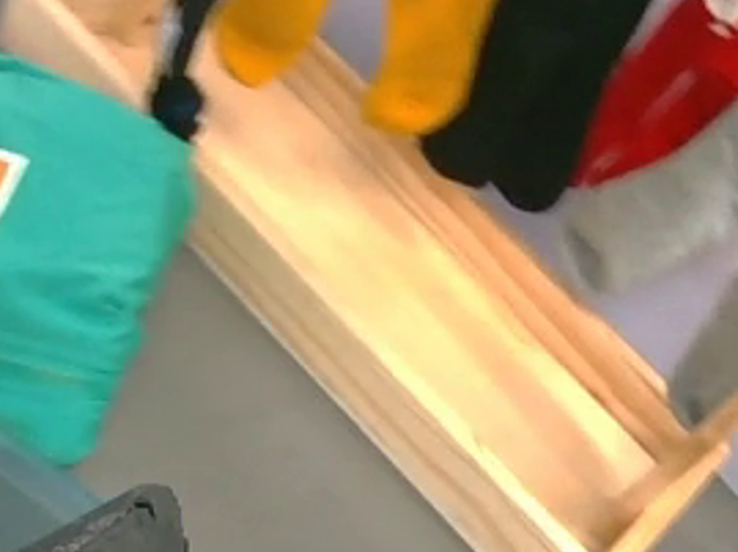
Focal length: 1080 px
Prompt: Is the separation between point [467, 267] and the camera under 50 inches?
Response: Yes.

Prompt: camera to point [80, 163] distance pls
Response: 23.2 inches.

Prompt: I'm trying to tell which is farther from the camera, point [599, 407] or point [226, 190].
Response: Point [599, 407].

